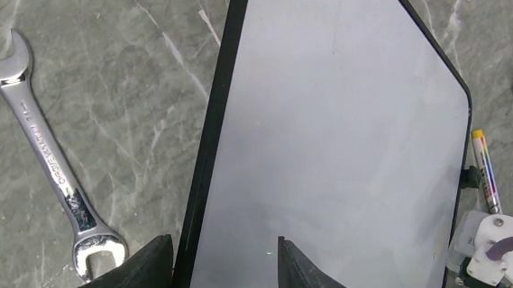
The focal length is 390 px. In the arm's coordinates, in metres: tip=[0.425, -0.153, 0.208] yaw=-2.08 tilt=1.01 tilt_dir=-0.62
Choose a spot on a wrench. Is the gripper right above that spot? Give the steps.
Wrench: pixel (5, 73)
Going straight down, the gripper lands at: (226, 246)
Gap right in the picture ≈ -0.159 m
Gap up in the picture ≈ 0.137 m
Picture right, in the arm's axes = (cos(yaw), sin(yaw)) = (cos(-2.08), sin(-2.08)) = (-0.487, -0.873)
Picture up, in the arm's axes = (-sin(yaw), cos(yaw)) = (0.873, -0.487)
Move = gap right × picture right + gap up × picture up = -0.159 × (-0.487, -0.873) + 0.137 × (0.873, -0.487) = (0.197, 0.072) m
New position = tip + move = (0.425, -0.153) + (0.197, 0.072) = (0.622, -0.081) m
Length of the move = √(0.197² + 0.072²) = 0.210 m
Lined up (within 0.02 m)? 0.210 ≥ 0.02, so no
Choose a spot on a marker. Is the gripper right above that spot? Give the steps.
Marker: pixel (478, 138)
Going straight down, the gripper lands at: (226, 246)
Gap right in the picture ≈ 0.272 m
Gap up in the picture ≈ 0.107 m
Picture right, in the arm's axes = (cos(yaw), sin(yaw)) = (cos(-2.08), sin(-2.08)) = (-0.487, -0.873)
Picture up, in the arm's axes = (-sin(yaw), cos(yaw)) = (0.873, -0.487)
Move = gap right × picture right + gap up × picture up = 0.272 × (-0.487, -0.873) + 0.107 × (0.873, -0.487) = (-0.039, -0.290) m
New position = tip + move = (0.425, -0.153) + (-0.039, -0.290) = (0.386, -0.443) m
Length of the move = √((-0.039)² + (-0.290)²) = 0.293 m
Lined up (within 0.02 m)? 0.293 ≥ 0.02, so no
